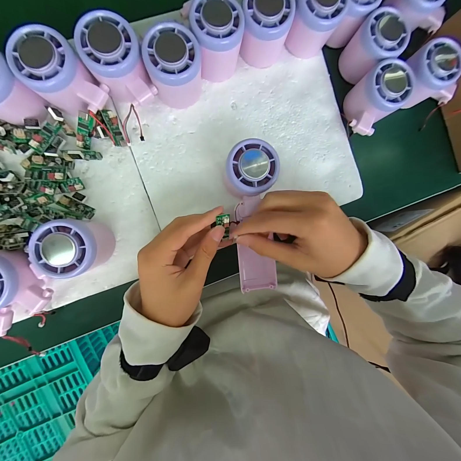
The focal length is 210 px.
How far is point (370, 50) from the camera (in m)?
0.236
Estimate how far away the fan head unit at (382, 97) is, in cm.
26.3
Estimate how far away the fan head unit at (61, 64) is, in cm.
21.2
